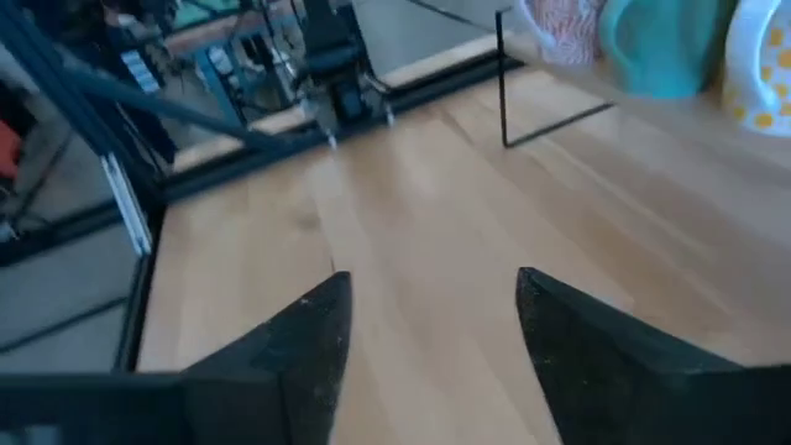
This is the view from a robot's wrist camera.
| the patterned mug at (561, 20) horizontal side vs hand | right |
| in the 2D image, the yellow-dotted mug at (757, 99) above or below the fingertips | above |
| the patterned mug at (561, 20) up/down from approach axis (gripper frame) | up by 10 cm |
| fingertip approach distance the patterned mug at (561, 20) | 30 cm |
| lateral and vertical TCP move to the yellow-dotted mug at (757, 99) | right by 20 cm, up by 4 cm |
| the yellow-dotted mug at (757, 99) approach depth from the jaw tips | 15 cm |
